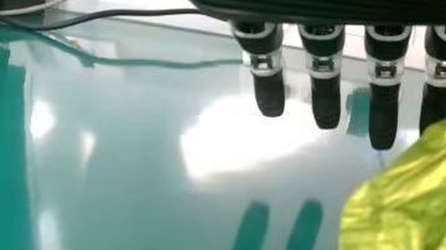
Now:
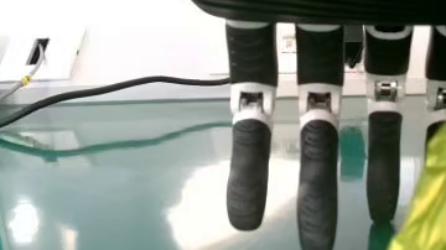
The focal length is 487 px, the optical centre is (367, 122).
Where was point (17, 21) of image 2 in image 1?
out of view
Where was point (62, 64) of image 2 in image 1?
out of view
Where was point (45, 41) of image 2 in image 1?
out of view
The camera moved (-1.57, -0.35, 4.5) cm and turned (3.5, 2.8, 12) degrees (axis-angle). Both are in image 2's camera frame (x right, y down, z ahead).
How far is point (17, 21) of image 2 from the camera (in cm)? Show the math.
In image 1: out of view, so can't triangulate
Estimated depth ≈ 55.2 cm
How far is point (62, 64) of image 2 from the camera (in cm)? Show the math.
In image 1: out of view, so can't triangulate
Estimated depth ≈ 51.6 cm
